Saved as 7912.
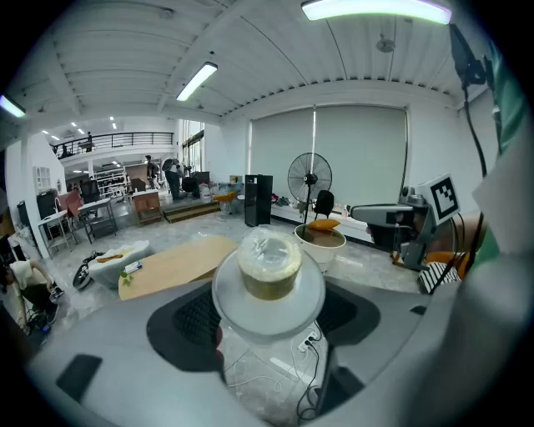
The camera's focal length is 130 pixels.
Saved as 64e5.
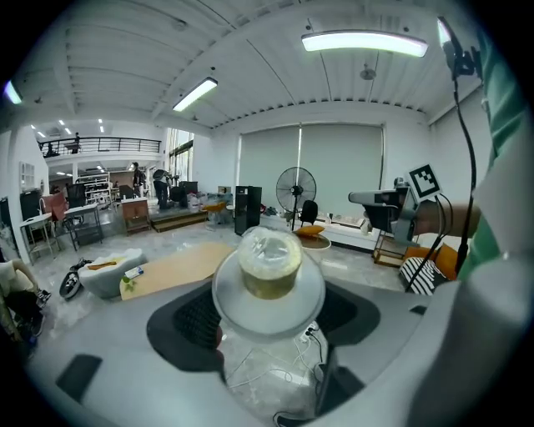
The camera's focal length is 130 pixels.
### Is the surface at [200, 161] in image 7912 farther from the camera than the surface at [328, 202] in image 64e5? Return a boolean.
True

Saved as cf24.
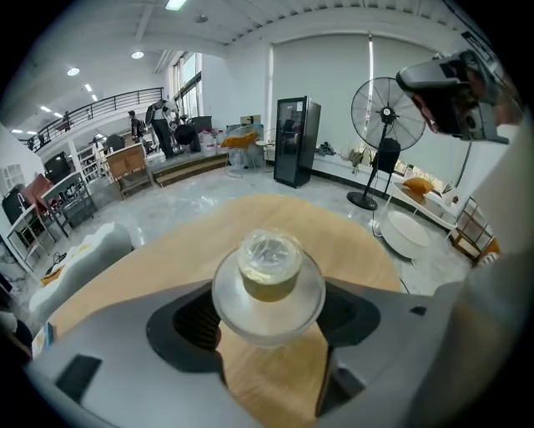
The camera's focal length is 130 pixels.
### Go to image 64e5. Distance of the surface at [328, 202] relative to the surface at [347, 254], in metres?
1.19 m.

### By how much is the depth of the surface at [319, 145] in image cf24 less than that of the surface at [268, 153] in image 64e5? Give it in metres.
1.16 m.

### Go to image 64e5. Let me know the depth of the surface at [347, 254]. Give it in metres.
2.15 m.

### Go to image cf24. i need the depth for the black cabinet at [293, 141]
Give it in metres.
1.35 m.

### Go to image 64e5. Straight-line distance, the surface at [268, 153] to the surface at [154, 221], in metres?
3.44 m.

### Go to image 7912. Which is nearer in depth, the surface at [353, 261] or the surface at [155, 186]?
The surface at [353, 261].

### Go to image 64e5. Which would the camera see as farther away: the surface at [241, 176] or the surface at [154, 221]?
The surface at [241, 176].

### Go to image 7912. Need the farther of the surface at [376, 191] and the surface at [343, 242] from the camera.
The surface at [376, 191].

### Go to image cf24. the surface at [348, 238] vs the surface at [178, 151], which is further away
The surface at [178, 151].

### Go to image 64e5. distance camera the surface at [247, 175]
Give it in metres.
3.57 m.

